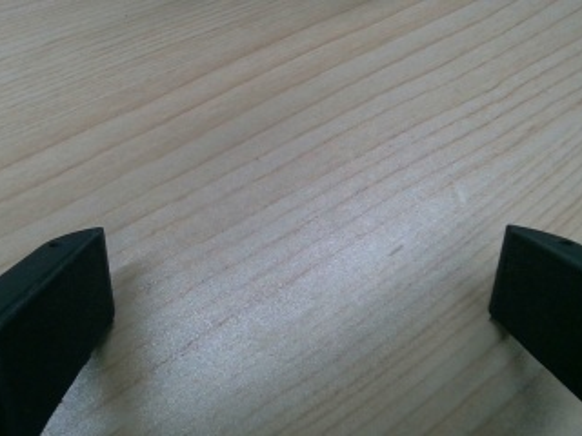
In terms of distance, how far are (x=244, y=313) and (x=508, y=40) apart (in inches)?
6.03

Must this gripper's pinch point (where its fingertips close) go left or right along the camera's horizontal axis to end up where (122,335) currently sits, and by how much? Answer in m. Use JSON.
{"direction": "left", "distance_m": 0.047}

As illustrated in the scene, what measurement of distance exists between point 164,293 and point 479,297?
3.67 inches

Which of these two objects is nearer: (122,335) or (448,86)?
(122,335)

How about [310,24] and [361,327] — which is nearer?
[361,327]

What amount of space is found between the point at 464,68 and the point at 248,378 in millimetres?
140

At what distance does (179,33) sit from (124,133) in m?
0.054

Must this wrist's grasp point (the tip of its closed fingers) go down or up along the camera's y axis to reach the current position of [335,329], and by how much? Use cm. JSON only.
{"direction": "down", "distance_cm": 2.4}

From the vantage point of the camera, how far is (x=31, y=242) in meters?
0.114

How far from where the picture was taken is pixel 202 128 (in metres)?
0.136

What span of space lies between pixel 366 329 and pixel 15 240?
109 mm

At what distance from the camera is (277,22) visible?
16.4cm

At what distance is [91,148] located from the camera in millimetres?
128

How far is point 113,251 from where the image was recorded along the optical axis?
117 mm

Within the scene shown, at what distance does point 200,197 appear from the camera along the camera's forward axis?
0.124m

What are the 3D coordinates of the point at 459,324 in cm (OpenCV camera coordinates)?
(4.8, 3.1, 11.8)

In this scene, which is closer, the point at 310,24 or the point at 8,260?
the point at 8,260

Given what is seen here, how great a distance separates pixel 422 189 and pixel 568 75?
0.273 feet

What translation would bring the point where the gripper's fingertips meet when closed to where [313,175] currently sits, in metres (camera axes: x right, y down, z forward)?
(0.007, -0.022, 0.018)

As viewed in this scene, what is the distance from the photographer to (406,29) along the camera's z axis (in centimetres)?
16.8

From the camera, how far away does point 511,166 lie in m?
0.140

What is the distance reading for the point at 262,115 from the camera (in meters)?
0.140

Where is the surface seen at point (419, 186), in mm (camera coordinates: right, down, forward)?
(42, -10, 134)

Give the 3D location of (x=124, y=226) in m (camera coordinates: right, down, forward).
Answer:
(-0.052, 0.003, 0.120)

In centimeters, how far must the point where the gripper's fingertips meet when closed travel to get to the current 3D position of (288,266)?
0.9
